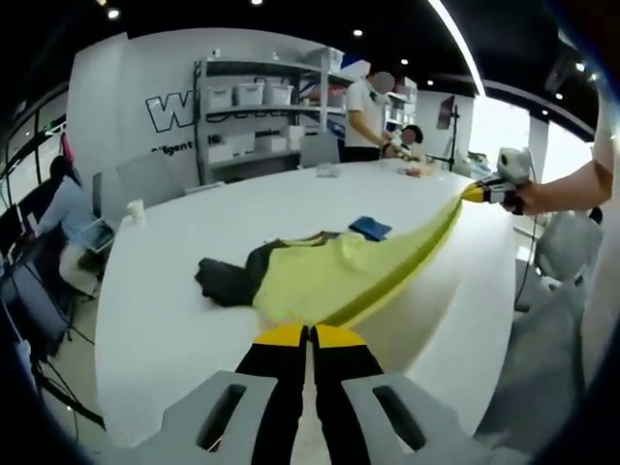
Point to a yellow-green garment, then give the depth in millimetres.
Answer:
(328,276), 375 millimetres
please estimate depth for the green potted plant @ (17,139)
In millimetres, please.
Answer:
I can't spot any green potted plant.
